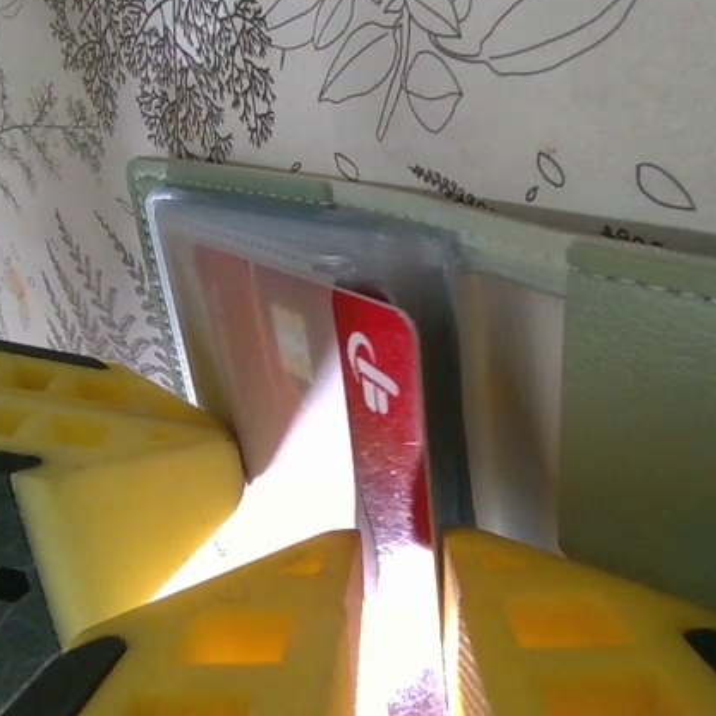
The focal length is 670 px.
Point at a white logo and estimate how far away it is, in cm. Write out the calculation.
Location: (378, 385)
Edges: (348, 341), (388, 406)
Size in the image = √((388 - 348)² + (406 - 341)²) = 76 px
True size ≈ 1.0 cm
Distance = focal length · true size / size in the image = 670 · 1.0 / 76 = 8.8 cm
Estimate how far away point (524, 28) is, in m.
0.073
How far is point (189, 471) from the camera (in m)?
0.118
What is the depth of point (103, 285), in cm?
18.6
